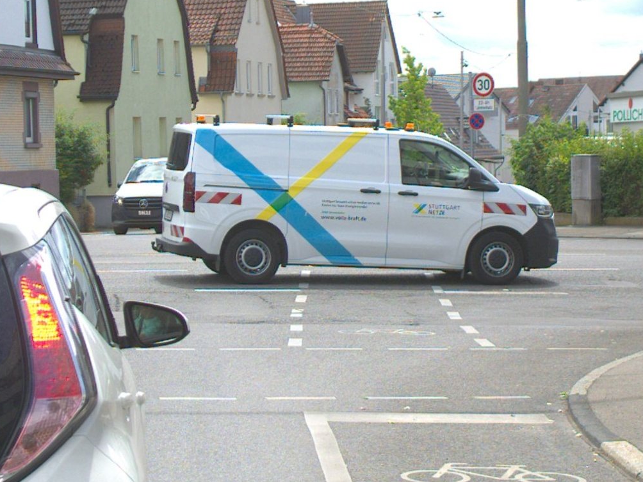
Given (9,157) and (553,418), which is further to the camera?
(9,157)

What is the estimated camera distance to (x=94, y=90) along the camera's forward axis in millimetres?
74887

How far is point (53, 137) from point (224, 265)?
4171 cm

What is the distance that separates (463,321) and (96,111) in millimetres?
53491

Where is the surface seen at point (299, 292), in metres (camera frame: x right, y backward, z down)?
(-0.26, -25.93, 0.60)

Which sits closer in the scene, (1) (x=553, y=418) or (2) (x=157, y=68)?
(1) (x=553, y=418)

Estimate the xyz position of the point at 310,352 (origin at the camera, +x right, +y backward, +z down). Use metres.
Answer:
(-0.09, -18.14, 0.91)

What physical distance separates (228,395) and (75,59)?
178ft

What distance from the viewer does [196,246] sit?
26.6 meters

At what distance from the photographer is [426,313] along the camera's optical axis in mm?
23126

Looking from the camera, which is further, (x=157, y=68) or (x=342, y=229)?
(x=157, y=68)

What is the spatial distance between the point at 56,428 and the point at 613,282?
2383cm

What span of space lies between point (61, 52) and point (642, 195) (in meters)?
24.7

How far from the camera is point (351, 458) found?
11.6 metres

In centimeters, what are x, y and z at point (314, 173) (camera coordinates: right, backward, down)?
(-8, -2691, -83)

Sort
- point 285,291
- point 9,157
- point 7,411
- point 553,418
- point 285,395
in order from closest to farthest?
point 7,411
point 553,418
point 285,395
point 285,291
point 9,157

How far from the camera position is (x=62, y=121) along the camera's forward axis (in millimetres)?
67978

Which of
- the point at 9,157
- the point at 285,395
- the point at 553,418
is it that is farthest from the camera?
the point at 9,157

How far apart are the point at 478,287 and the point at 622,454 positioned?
15372 millimetres

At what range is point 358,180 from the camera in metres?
27.0

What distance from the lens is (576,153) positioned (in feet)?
168

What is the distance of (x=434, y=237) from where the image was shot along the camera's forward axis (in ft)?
89.3

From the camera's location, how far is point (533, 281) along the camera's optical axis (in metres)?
28.1
